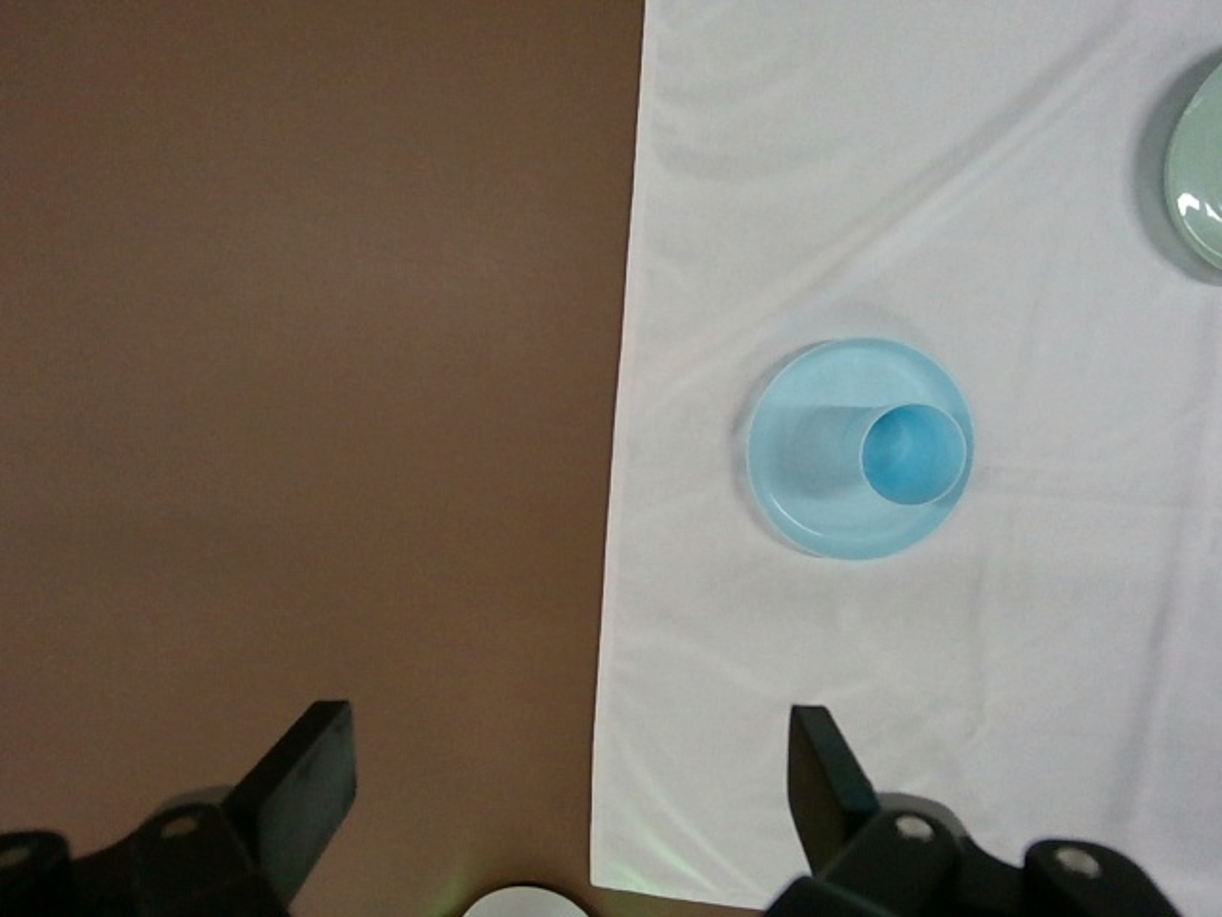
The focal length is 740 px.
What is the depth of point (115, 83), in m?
0.603
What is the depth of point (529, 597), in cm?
65.4
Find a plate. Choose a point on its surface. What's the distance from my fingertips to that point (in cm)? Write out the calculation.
Where the fingertips would meet: at (570, 746), depth ≈ 16.4 cm
Plate: at (854, 371), depth ≈ 60.6 cm
Forward = object depth - fingertip depth = 60.6 - 16.4 = 44.2 cm
Right of the fingertips ≈ 20.5 cm
Down from the fingertips ≈ -14.0 cm
Straight-line distance = √(forward² + right² + down²) = √(44.2² + 20.5² + (-14.0)²) = 50.7 cm
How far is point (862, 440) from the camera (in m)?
0.593
